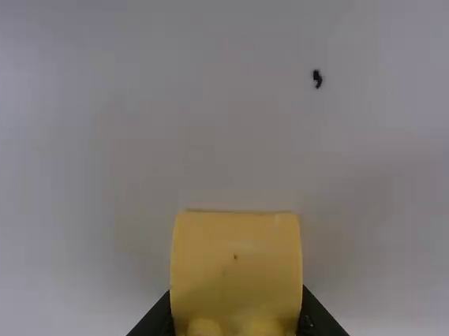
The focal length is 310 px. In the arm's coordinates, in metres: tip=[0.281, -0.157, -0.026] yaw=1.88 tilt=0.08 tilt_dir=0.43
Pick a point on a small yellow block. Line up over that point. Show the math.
Small yellow block: pixel (236, 264)
Spot straight below the gripper: (236, 304)
Error right in the picture ≈ 0.000 m
Error up in the picture ≈ 0.025 m
Picture right, in the arm's axes = (cos(yaw), sin(yaw)) = (cos(1.88), sin(1.88)) = (-0.304, 0.953)
Picture up, in the arm's axes = (-sin(yaw), cos(yaw)) = (-0.953, -0.304)
Move = error right × picture right + error up × picture up = 0.000 × (-0.304, 0.953) + 0.025 × (-0.953, -0.304) = (-0.024, -0.008) m
Goal = tip + move = (0.281, -0.157) + (-0.024, -0.008) = (0.257, -0.165) m
Length of the move = √((-0.024)² + (-0.008)²) = 0.025 m
Lined up before the move (within 0.02 m)? 0.025 ≥ 0.02, so no
